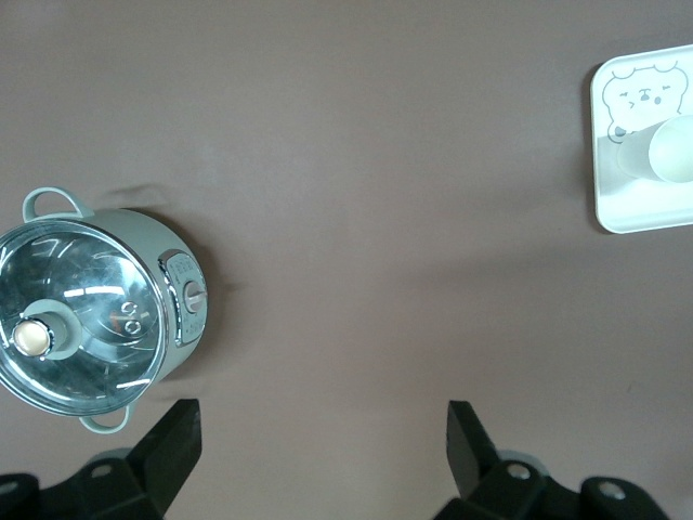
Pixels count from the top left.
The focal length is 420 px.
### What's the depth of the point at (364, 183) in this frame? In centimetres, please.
The camera is separated from the point at (364, 183) by 57.3cm.

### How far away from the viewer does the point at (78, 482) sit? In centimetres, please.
From the lens, the point at (78, 482) is about 10.4cm away.

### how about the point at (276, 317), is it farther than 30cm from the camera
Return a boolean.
true

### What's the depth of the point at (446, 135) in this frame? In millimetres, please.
Relative to the camera, the point at (446, 135) sits at a depth of 555mm.

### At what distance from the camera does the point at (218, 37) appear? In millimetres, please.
The distance from the camera to the point at (218, 37) is 550mm.

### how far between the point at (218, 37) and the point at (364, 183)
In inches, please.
Straight-line distance, the point at (218, 37) to the point at (364, 183): 10.7in.

